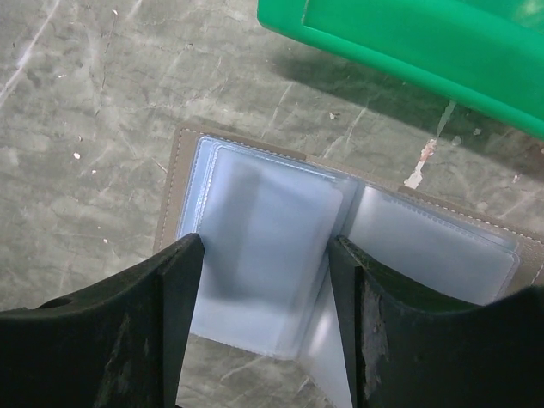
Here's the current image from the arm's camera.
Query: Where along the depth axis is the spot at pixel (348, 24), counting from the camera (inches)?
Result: Depth: 4.1 inches.
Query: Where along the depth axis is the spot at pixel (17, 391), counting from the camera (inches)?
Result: Depth: 2.0 inches.
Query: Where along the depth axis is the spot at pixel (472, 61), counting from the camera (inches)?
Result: Depth: 3.9 inches.
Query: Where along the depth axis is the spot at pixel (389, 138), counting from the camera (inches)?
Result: Depth: 5.7 inches.
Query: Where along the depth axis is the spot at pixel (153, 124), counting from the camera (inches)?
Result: Depth: 6.2 inches.
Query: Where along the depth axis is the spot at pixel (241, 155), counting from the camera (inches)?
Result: Depth: 5.5 inches.
